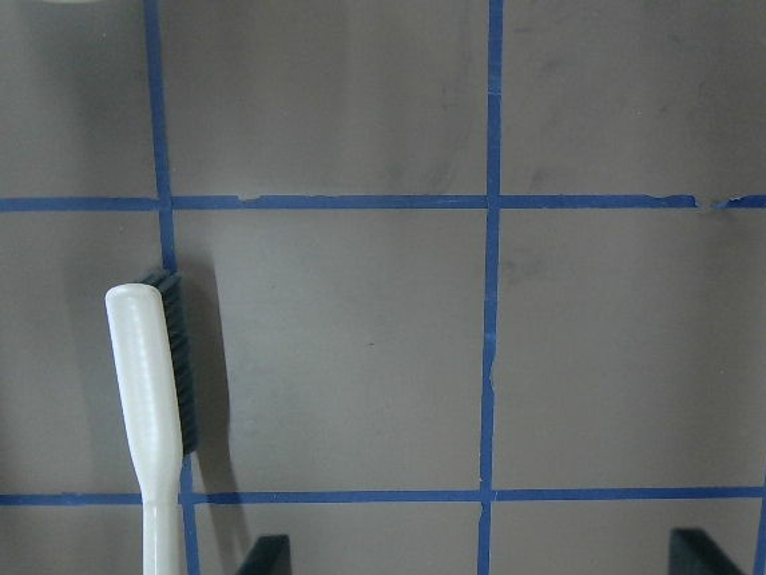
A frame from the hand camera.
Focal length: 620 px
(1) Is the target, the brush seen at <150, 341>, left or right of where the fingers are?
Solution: left
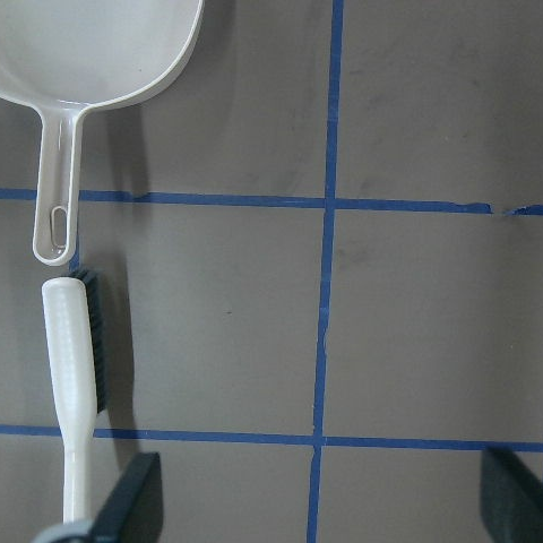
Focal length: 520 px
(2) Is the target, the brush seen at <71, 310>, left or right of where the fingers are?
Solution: left
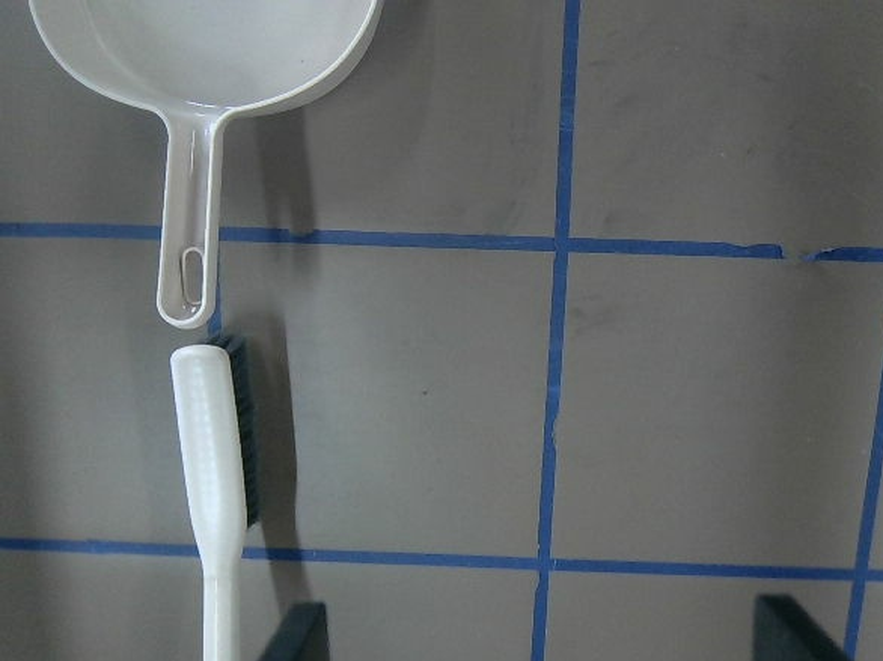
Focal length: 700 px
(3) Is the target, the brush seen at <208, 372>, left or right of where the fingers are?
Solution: left
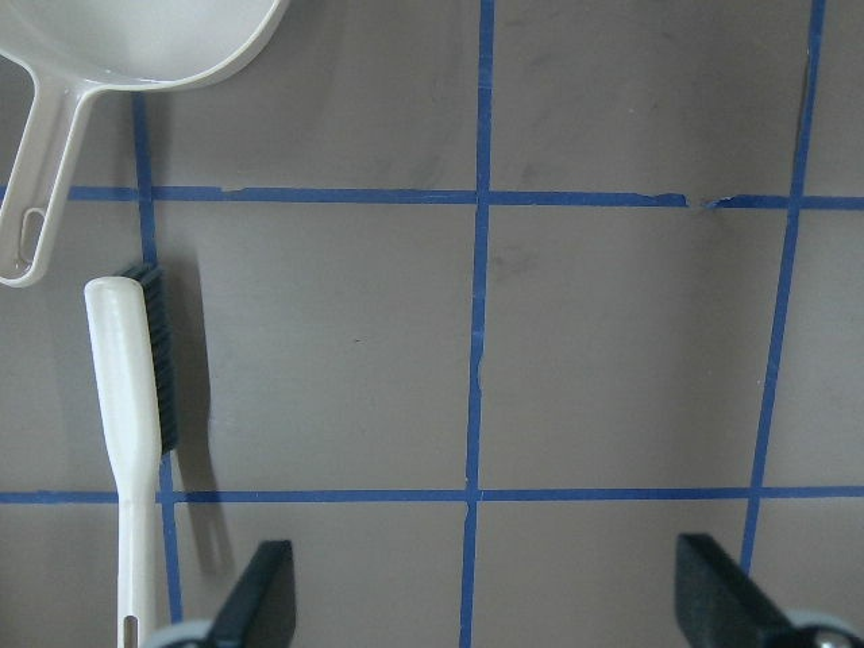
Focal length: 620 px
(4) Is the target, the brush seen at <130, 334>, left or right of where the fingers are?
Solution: left
